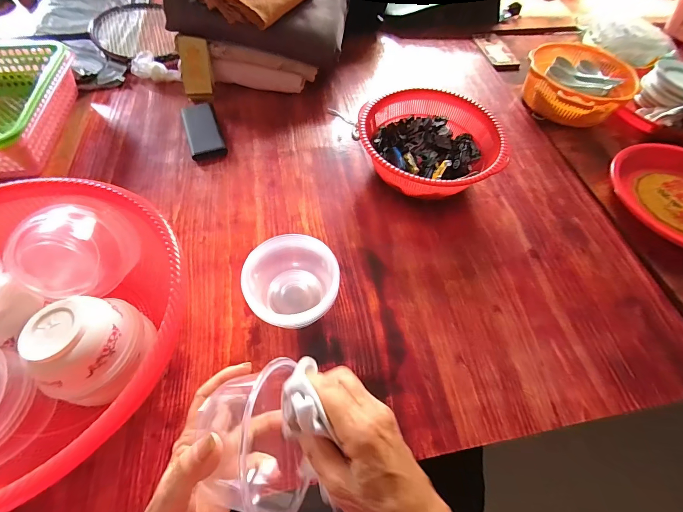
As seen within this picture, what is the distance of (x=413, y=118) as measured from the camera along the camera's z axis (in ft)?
2.016

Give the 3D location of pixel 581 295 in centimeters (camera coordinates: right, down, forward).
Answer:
(35.5, 5.8, 49.3)

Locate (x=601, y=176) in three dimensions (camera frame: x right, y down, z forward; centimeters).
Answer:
(48.1, -14.8, 61.6)

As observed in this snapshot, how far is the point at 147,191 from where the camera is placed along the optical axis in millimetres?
562

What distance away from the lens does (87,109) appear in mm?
672

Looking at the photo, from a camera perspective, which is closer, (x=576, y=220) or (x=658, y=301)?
(x=658, y=301)

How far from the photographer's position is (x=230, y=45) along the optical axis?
2.218ft

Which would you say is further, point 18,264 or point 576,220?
point 576,220

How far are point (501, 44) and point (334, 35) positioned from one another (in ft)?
1.583

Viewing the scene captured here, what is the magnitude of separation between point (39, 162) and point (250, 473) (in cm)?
62.3

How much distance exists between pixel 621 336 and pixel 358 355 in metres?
0.368

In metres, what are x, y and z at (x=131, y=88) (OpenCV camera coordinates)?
(-0.452, -0.360, 0.717)

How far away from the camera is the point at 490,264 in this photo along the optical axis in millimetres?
518

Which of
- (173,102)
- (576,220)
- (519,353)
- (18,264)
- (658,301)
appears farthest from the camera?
(173,102)

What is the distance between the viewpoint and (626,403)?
0.418m

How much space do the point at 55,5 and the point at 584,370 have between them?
134.7 centimetres

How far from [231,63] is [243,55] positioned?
3.3cm

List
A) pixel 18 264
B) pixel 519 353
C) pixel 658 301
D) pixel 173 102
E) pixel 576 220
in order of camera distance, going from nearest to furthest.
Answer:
pixel 18 264
pixel 519 353
pixel 658 301
pixel 576 220
pixel 173 102

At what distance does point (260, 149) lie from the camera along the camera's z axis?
63.1cm

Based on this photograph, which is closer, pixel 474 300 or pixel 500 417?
pixel 500 417

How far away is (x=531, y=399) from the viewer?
0.417 meters

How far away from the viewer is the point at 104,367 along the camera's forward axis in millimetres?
350

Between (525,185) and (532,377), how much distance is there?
0.346 meters
